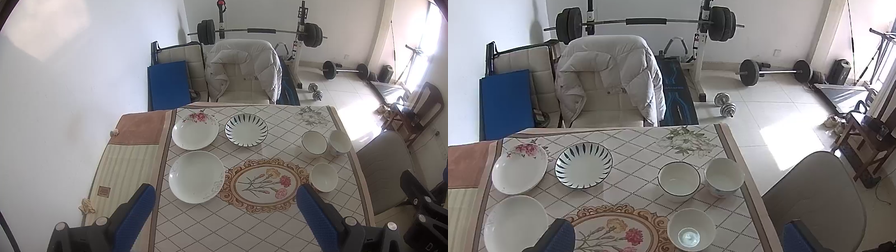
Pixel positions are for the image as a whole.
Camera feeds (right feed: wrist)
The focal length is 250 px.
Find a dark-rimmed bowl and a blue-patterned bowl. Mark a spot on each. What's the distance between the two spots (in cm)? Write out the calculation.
Dark-rimmed bowl: pixel (679, 180), depth ≈ 71.6 cm
Blue-patterned bowl: pixel (723, 177), depth ≈ 71.9 cm
Difference across the image ≈ 13.0 cm
Depth difference = 71.9 − 71.6 = 0.3 cm
Distance = √(difference across the image² + depth difference²) = √(13.0² + 0.3²) = 13.0 cm
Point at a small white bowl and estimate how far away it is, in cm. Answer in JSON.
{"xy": [690, 229], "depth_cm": 59.4}
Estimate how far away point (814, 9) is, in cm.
218.8
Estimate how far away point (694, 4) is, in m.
2.086
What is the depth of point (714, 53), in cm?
251.9
